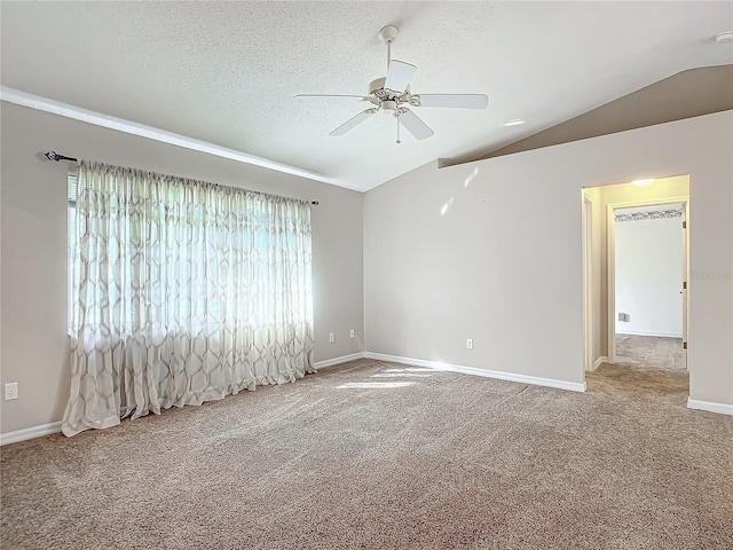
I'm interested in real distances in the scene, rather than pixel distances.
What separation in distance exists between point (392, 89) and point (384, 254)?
3.37 m

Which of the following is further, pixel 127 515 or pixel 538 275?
pixel 538 275

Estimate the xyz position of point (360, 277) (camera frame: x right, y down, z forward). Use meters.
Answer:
(-0.10, 0.04, 5.94)

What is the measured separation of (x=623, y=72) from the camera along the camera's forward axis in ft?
12.4

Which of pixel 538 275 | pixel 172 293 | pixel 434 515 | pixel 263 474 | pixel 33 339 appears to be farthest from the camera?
pixel 538 275

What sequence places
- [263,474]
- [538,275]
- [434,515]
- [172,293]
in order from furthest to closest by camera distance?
1. [538,275]
2. [172,293]
3. [263,474]
4. [434,515]

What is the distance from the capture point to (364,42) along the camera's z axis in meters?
2.80

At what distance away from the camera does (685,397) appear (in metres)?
3.94

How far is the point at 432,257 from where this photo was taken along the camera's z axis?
17.3 ft

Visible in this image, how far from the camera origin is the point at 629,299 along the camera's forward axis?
26.2ft

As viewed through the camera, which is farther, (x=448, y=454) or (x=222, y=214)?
(x=222, y=214)

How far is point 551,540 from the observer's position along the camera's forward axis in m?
1.83

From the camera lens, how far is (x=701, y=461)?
2594 mm

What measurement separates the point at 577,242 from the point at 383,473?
322 cm

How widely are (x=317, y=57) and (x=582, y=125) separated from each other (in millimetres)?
3407

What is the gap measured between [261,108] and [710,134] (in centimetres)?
411

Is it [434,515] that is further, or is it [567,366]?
[567,366]

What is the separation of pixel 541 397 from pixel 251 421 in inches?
113

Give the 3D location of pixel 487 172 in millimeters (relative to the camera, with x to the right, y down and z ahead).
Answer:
(1502, -1274, 4812)

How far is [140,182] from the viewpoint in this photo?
3547 millimetres

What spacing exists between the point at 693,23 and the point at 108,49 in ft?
14.6

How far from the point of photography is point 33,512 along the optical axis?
2057 mm

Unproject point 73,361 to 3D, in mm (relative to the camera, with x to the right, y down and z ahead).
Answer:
(-2381, 704, 3150)
